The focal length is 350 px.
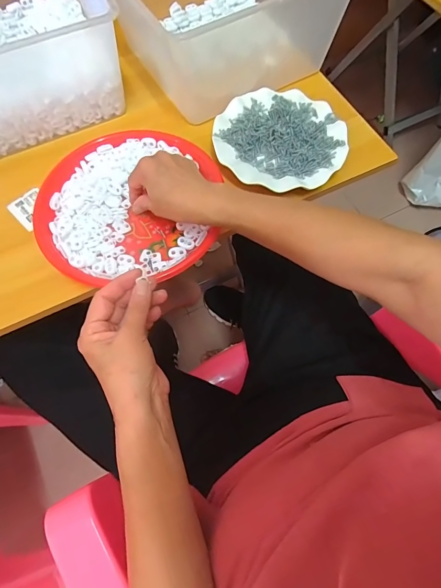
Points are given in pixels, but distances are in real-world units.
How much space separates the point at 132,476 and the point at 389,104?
3.825 ft

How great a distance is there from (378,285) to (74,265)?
1.089 feet

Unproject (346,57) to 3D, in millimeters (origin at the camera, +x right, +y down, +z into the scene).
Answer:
(379, -709, 1041)

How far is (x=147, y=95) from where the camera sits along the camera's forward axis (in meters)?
0.547

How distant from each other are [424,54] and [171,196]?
1.153 meters

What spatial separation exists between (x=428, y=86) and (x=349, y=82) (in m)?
0.251

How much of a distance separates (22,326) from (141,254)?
173 millimetres

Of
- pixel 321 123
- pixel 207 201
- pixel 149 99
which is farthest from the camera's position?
pixel 149 99

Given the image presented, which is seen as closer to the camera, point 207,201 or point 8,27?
point 207,201

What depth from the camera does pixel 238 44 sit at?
0.559 metres

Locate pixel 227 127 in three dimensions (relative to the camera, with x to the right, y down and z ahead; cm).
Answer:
(1.0, -23.6, 49.1)

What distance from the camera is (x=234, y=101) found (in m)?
0.505

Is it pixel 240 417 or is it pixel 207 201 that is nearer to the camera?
pixel 207 201

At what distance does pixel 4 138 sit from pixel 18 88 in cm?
7.1

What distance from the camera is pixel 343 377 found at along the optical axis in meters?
0.388

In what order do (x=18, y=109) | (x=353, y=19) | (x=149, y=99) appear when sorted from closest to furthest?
(x=18, y=109) → (x=149, y=99) → (x=353, y=19)

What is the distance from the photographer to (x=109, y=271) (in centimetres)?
42.0

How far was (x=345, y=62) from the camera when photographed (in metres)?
1.051

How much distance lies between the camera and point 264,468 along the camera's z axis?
313 mm

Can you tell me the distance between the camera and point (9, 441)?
2.609 ft

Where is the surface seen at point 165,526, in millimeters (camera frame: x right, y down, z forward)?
(-46, 193, 288)

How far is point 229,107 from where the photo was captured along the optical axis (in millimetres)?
503

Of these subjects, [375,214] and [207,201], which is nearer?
[207,201]
